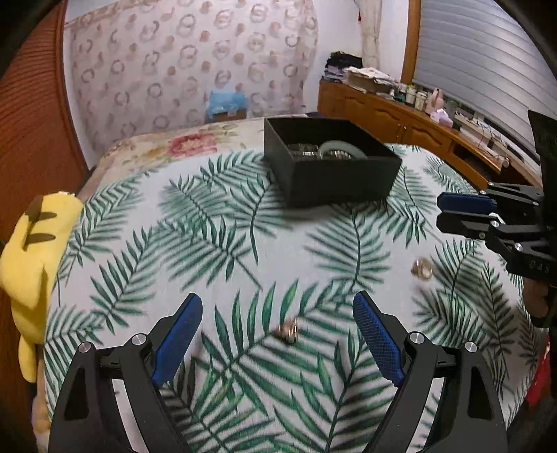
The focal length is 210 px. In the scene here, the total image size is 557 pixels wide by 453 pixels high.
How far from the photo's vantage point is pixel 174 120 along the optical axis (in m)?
1.58

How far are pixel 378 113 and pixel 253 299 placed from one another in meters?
1.73

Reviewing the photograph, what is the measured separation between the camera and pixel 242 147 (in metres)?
0.95

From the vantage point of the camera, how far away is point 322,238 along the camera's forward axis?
0.620ft

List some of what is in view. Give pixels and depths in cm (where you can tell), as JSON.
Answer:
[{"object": "black box", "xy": [331, 184], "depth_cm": 19.5}, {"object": "floral quilt", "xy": [194, 143], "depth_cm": 97.8}, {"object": "leaf-print cloth", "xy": [222, 244], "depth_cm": 17.9}, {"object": "palm-leaf cloth", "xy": [243, 244], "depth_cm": 18.0}, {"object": "gold ring", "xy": [287, 334]}, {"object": "slatted blind", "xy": [487, 59]}]

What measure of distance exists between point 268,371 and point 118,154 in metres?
1.25

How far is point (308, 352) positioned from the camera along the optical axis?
0.403ft

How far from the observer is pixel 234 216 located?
0.665 ft

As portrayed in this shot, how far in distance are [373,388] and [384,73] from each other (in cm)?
232.0

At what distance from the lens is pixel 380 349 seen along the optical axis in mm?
76

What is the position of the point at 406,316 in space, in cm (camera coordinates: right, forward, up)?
(10.0, 13.7, -6.2)

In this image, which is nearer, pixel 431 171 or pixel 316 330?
pixel 316 330

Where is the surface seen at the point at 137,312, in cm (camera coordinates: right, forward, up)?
(-10.7, 13.0, -5.7)

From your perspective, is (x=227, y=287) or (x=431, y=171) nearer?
(x=227, y=287)

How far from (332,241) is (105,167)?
1.13 metres

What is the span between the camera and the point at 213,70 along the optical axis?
4.626ft

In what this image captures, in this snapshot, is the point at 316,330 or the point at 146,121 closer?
the point at 316,330

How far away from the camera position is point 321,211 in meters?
0.21
